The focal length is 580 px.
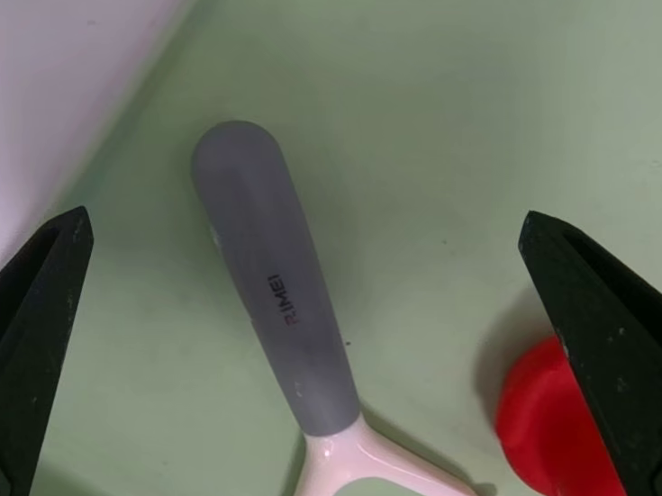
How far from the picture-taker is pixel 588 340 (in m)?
0.104

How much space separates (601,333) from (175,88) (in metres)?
0.114

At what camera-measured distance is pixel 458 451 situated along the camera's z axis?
179 millimetres

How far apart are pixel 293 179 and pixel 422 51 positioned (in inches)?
1.93

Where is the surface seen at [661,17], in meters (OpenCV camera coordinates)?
(0.090, -0.063, 0.169)

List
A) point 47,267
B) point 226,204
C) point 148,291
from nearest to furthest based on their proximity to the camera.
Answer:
point 47,267
point 226,204
point 148,291

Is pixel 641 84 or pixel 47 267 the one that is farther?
pixel 641 84

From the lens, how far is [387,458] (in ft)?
0.533

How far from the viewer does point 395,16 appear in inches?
6.20

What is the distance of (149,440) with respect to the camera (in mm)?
163

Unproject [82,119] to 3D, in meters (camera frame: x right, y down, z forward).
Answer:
(-0.068, -0.035, 0.150)

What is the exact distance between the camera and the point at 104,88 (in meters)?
0.150

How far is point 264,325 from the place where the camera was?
14.5 centimetres

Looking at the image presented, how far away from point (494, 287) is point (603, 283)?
0.073 metres

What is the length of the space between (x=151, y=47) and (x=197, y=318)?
0.247 ft

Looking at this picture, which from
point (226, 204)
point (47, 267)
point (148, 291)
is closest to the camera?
point (47, 267)

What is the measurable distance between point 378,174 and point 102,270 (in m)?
0.081

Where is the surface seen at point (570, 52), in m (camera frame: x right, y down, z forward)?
(0.065, -0.054, 0.167)

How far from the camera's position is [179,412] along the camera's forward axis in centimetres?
16.4

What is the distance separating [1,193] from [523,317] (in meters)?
0.152

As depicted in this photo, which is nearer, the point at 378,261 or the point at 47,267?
the point at 47,267

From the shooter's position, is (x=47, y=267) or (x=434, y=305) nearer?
(x=47, y=267)

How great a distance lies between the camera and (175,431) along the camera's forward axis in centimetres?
16.4
